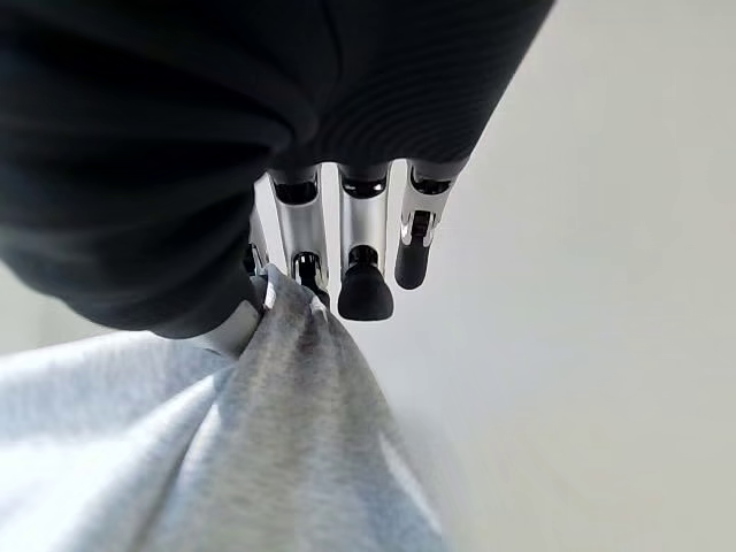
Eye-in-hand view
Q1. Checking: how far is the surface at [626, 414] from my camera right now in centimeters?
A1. 39 cm.

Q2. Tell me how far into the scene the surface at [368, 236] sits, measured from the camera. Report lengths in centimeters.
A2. 15 cm.

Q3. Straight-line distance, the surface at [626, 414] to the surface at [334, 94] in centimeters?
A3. 47 cm.

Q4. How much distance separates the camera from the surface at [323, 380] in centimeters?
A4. 12 cm.

